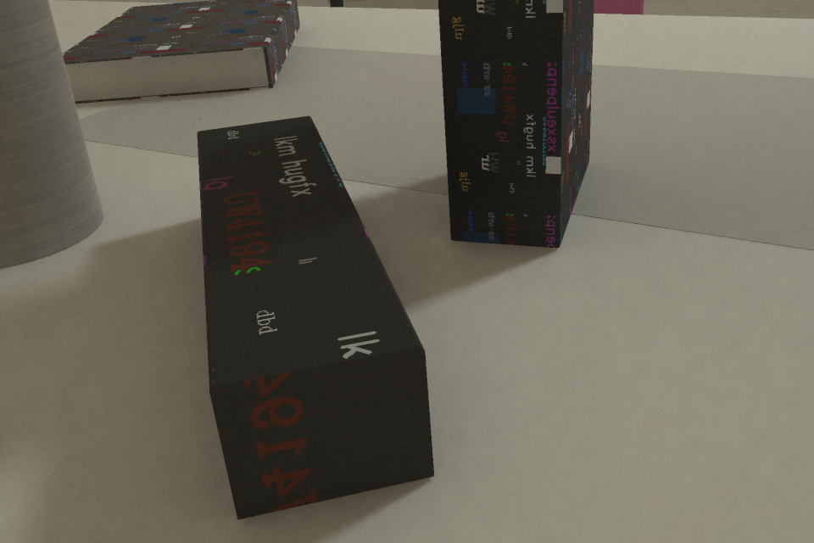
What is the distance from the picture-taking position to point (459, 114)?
0.28m

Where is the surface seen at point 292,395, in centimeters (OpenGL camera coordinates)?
(-2.4, -2.6, -17.6)

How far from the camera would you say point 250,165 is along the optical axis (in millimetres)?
291

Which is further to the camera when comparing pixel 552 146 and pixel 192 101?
pixel 192 101

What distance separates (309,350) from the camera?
0.594 ft

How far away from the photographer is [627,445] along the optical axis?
201mm

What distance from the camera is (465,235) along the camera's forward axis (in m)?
0.30

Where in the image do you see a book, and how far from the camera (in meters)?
[184,50], 0.518 meters

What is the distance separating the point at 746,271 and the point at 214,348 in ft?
0.58

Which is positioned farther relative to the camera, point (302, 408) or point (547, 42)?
point (547, 42)

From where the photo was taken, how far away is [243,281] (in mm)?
212

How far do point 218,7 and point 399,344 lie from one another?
54.4 centimetres

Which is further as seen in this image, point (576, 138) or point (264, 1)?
point (264, 1)

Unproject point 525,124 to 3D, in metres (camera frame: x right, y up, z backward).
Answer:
(0.039, 0.049, -0.278)

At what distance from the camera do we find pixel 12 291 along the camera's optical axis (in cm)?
29.8

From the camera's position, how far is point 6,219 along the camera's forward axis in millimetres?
309

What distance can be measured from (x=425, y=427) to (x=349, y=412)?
0.02 m

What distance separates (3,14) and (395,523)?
22.4 cm
